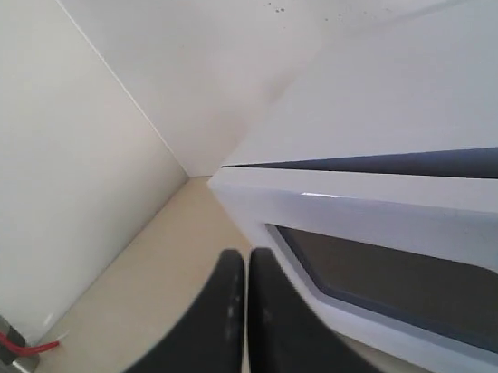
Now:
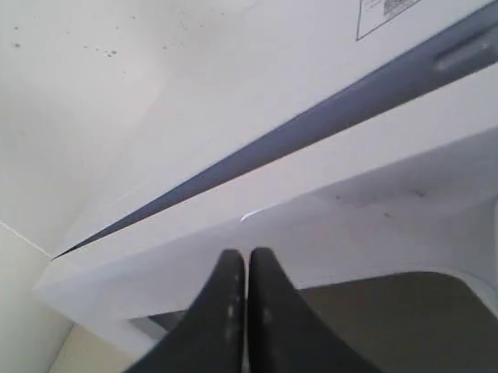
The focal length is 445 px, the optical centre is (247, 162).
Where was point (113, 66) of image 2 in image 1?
[277, 20]
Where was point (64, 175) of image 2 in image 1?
[202, 89]
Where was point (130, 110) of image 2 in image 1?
[277, 58]
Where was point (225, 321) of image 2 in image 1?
on the gripper
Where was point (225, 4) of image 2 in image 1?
[393, 2]
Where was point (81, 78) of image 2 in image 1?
[247, 21]
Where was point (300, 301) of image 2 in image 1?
on the gripper
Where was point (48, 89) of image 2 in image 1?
[217, 21]
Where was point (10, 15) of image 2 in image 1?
out of view
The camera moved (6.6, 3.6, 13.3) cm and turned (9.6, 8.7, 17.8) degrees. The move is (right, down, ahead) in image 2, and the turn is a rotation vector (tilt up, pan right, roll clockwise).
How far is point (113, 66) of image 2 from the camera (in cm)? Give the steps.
In image 1: (277, 20)
Lens distortion: small
Corrected for the turn = (277, 20) rotated by (-9.6, -8.7, -17.8) degrees = (178, 105)
Shift in x = 178 - 113 = 65 px
Pixels from centre = 178 - 247 = -69 px
Depth = (focal length * move right - pixels from centre * move ahead) / shift = (445 * 6.6 - (-69) * 13.3) / 65 = (2937 - (-917.7)) / 65 = 3854.7 / 65 = 59.3 cm
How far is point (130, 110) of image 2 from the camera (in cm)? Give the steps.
In image 1: (277, 58)
Lens distortion: small
Corrected for the turn = (277, 58) rotated by (-9.6, -8.7, -17.8) degrees = (189, 139)
Shift in x = 189 - 130 = 59 px
Pixels from centre = 189 - 247 = -58 px
Depth = (focal length * move right - pixels from centre * move ahead) / shift = (445 * 6.6 - (-58) * 13.3) / 59 = (2937 - (-771.4)) / 59 = 3708.4 / 59 = 62.9 cm
